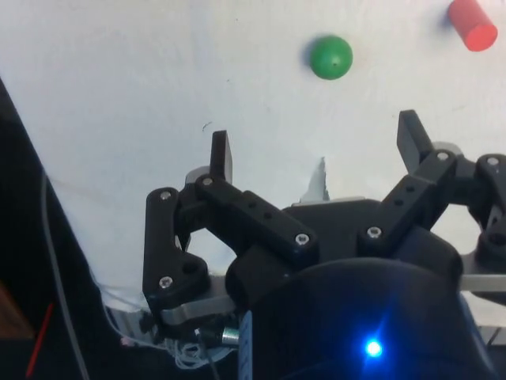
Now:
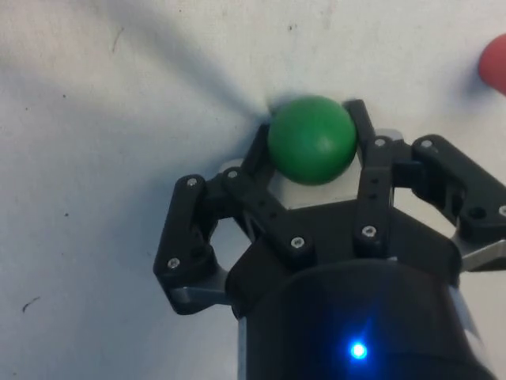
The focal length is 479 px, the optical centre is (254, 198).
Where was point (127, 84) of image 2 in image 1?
[269, 15]
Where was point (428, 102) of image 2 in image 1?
[420, 30]
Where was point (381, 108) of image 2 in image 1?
[394, 32]
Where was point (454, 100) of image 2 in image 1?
[435, 30]
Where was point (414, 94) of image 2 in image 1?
[412, 26]
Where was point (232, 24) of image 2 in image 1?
out of view
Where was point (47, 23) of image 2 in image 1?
out of view
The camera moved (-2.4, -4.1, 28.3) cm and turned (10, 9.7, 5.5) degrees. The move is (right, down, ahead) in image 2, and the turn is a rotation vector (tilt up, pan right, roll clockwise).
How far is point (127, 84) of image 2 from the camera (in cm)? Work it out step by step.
In image 1: (269, 15)
Lens distortion: small
With the camera's turn undone = (269, 15) rotated by (-10, -9.7, -5.5) degrees = (176, 107)
Shift in x = 176 - 127 = 49 px
Pixels from centre = 176 - 254 = -78 px
Depth = (focal length × move right - pixels from centre × move ahead) / shift = (479 × (-2.4) - (-78) × 28.3) / 49 = (-1149.6 - (-2207.4)) / 49 = 1057.8 / 49 = 21.6 cm
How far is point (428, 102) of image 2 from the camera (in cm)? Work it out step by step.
In image 1: (420, 30)
Lens distortion: small
With the camera's turn undone = (420, 30) rotated by (-10, -9.7, -5.5) degrees = (317, 114)
Shift in x = 317 - 428 = -111 px
Pixels from centre = 317 - 254 = 63 px
Depth = (focal length × move right - pixels from centre × move ahead) / shift = (479 × (-2.4) - 63 × 28.3) / (-111) = (-1149.6 - 1782.9) / (-111) = -2932.5 / (-111) = 26.4 cm
